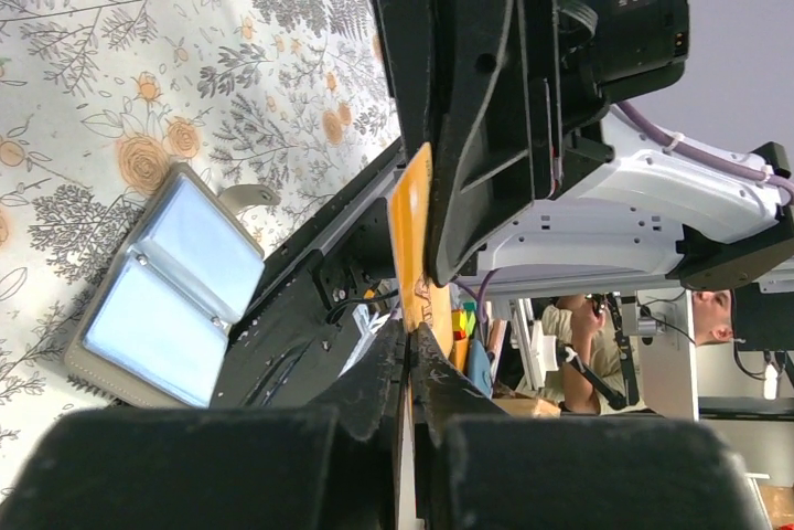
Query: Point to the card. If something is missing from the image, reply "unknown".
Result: (x=410, y=237)
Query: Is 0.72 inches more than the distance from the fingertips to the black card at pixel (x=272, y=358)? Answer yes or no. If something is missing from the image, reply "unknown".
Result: unknown
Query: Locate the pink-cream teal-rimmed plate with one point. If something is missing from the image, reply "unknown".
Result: unknown
